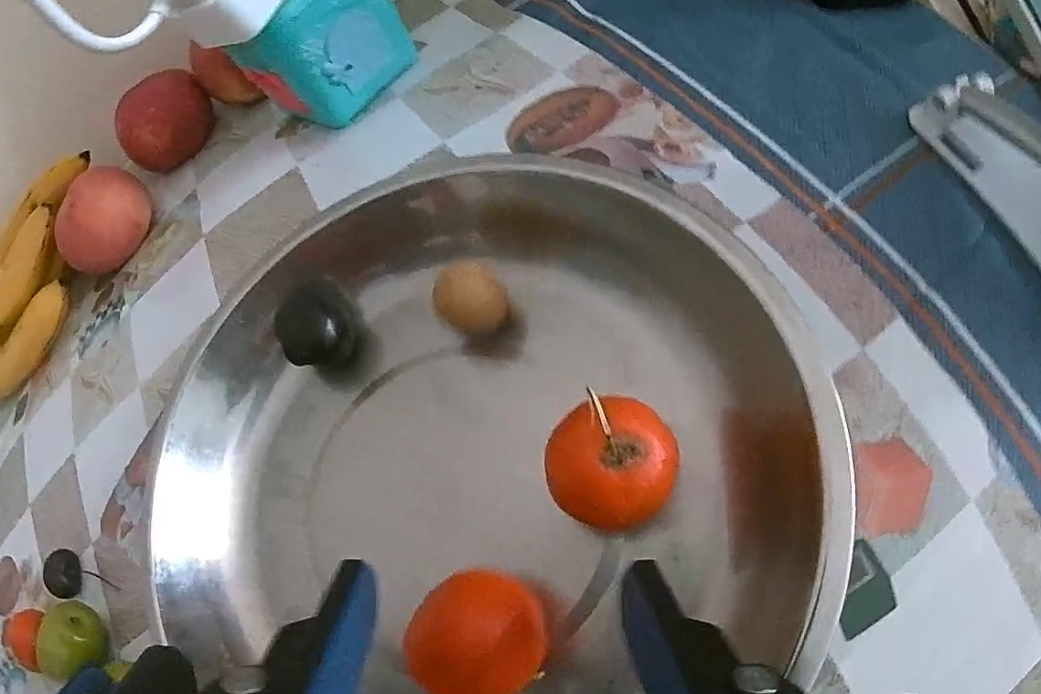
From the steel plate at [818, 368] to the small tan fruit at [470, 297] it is 11.2 centimetres.
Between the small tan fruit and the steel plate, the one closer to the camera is the steel plate.
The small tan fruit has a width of 2.4 centimetres.
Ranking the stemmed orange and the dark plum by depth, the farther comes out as the dark plum.
